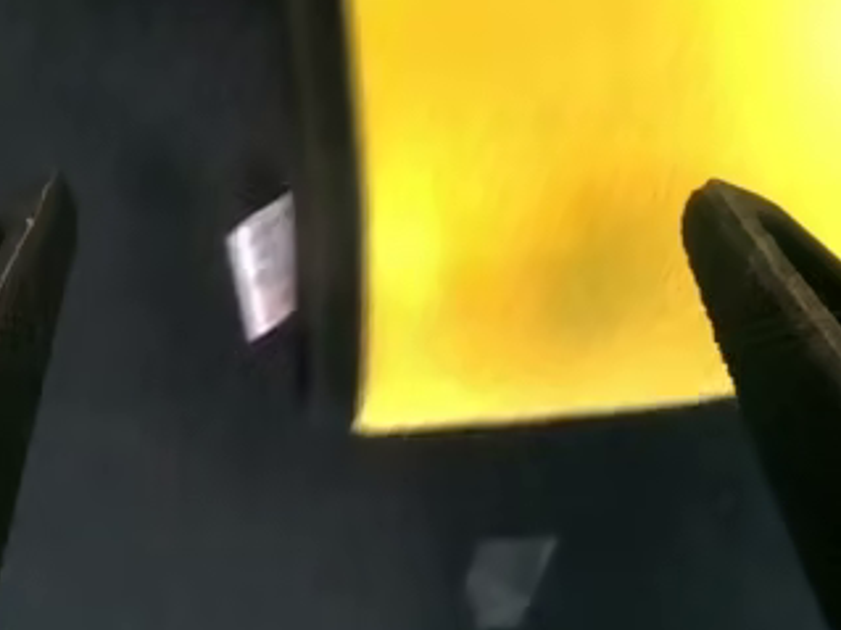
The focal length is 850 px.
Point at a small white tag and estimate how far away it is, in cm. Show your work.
Pixel: (262, 238)
Endpoints: (260, 213), (264, 334)
Span in pixels = sqrt((264 - 260)^2 + (334 - 213)^2) = 121 px
True span: about 2.6 cm
Distance from the camera = focal length * true span / span in pixels = 850 * 2.6 / 121 = 18.3 cm
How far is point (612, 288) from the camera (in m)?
0.17
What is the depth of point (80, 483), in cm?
18.7
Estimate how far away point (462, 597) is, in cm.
20.4
